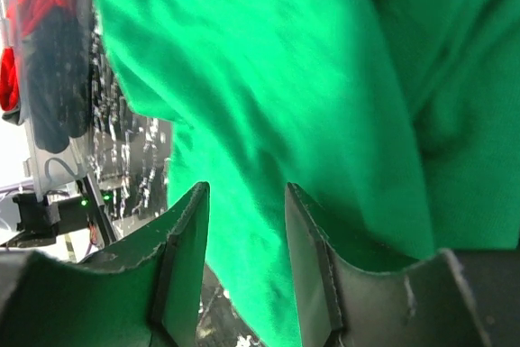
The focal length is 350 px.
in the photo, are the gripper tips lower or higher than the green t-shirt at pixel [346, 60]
The gripper tips are lower in the photo.
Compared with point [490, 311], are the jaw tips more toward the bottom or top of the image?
The jaw tips are closer to the top edge than point [490, 311].
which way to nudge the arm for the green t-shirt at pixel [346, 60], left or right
For alignment with the green t-shirt at pixel [346, 60], the direction of travel is right.
